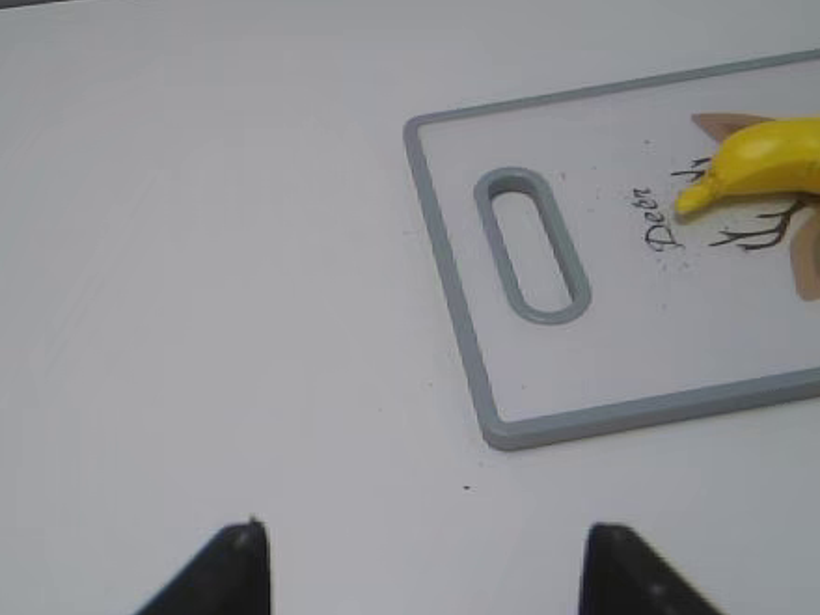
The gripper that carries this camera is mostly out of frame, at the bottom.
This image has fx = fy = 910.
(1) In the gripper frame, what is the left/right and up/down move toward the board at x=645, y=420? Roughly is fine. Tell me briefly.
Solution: Move 0.10 meters right and 0.09 meters down.
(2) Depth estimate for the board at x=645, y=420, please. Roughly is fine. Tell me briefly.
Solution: It's about 0.39 meters away.
